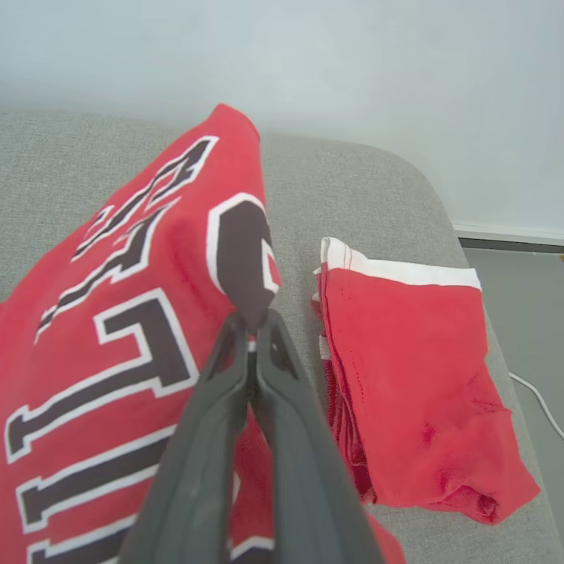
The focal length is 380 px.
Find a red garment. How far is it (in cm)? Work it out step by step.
Location: (421, 425)
Endpoints: (377, 260), (449, 510)
Size in pixels = sqrt((449 - 377)**2 + (510 - 260)**2) = 260 px
Real size ~ 16.2 cm
Depth = focal length * real size / size in pixels = 380 * 16.2 / 260 = 23.7 cm
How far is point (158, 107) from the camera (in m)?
0.473
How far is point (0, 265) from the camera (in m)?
0.241
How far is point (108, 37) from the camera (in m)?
0.398
